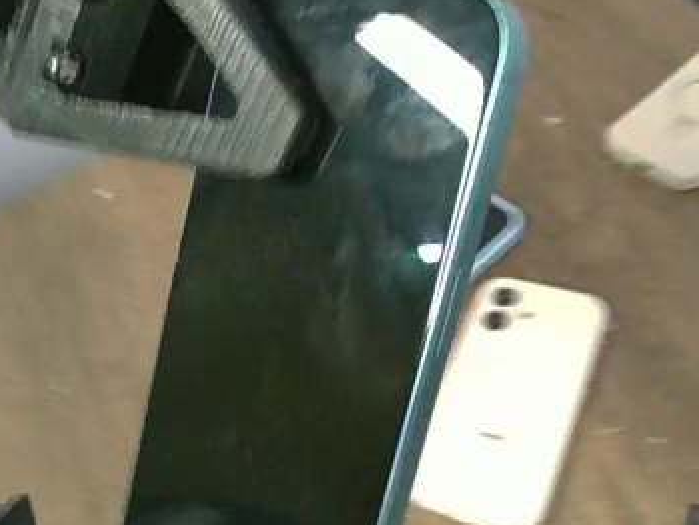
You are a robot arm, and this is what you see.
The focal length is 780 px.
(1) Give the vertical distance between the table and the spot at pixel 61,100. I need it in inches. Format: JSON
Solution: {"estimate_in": 12.3}
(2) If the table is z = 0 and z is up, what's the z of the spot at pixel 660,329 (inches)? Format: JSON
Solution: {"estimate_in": 0.0}
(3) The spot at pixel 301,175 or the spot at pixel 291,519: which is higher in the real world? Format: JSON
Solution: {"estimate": "spot at pixel 301,175"}
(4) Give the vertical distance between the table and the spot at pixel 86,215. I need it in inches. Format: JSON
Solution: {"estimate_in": 0.0}
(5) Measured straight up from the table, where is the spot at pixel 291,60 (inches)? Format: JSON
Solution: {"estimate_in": 12.4}
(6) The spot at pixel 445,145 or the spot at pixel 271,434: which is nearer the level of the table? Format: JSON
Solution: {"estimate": "spot at pixel 271,434"}
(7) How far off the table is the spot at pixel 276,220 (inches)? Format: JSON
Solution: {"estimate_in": 11.6}
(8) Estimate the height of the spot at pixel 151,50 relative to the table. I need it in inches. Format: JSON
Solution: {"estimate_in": 12.0}
